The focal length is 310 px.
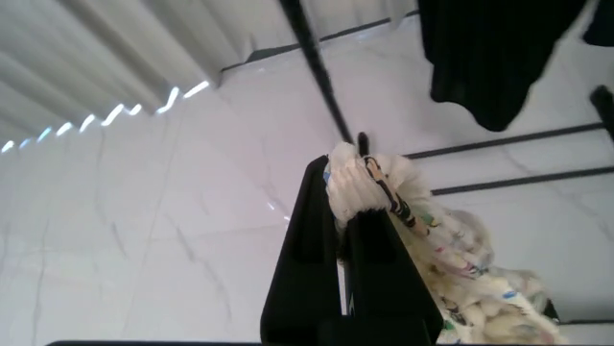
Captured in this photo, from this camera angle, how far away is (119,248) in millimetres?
1314

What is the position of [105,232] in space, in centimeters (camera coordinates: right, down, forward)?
(-89.4, 25.5, 138.9)

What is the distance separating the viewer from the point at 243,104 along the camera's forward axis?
148.7cm

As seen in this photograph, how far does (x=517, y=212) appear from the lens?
2.867 feet

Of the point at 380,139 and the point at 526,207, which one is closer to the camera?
the point at 526,207

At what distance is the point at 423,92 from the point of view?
1.168m

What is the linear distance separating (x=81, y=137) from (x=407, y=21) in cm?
186.3

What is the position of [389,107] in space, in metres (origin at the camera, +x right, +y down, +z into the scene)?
(0.326, -0.259, 1.191)

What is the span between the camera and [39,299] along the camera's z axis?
4.392 ft

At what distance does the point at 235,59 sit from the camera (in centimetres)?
160.0

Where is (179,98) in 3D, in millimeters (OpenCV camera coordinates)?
(-669, -411, 1670)

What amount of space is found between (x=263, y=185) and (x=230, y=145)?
28.8cm

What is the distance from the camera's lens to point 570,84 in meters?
0.990

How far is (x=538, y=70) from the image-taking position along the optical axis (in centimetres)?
50.6

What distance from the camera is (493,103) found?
618 millimetres

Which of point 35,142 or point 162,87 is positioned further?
point 35,142

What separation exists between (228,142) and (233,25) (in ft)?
1.816

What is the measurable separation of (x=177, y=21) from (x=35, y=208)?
4.116 ft

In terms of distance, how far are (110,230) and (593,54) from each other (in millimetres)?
1952

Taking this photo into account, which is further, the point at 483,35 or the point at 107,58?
the point at 107,58

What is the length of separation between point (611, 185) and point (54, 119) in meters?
2.529

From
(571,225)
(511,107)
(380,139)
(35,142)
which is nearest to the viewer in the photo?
(511,107)

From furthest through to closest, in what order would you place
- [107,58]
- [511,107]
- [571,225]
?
[107,58]
[571,225]
[511,107]
